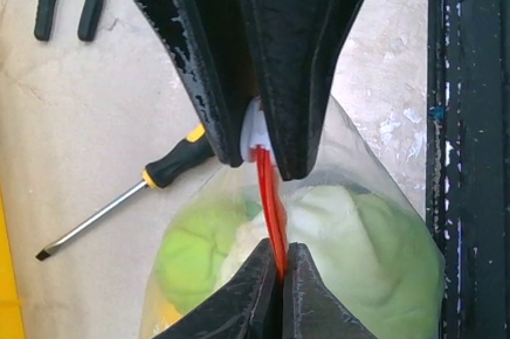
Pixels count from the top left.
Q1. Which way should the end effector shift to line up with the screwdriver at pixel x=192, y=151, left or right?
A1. From what I can see, left.

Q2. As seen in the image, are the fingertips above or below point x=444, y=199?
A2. The fingertips appear below point x=444, y=199 in the image.

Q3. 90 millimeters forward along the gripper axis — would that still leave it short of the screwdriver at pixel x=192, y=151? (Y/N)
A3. Y

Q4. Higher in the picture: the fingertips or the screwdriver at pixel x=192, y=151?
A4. In the picture, the screwdriver at pixel x=192, y=151 appears higher than the fingertips.

